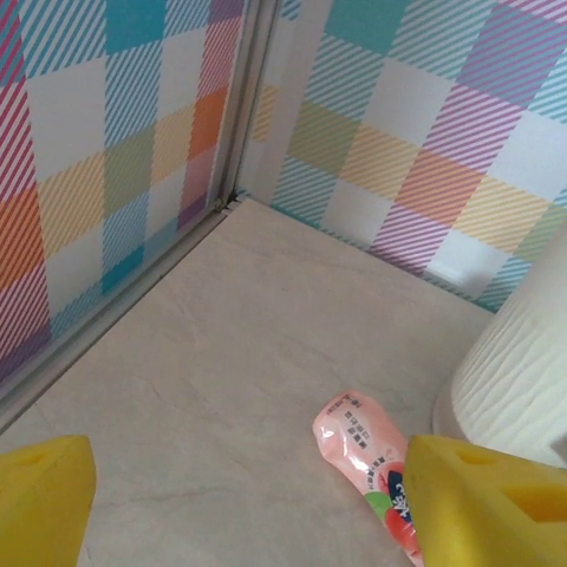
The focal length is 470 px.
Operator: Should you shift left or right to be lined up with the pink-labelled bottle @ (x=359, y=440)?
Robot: right
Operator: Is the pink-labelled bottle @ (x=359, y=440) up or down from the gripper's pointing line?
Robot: down
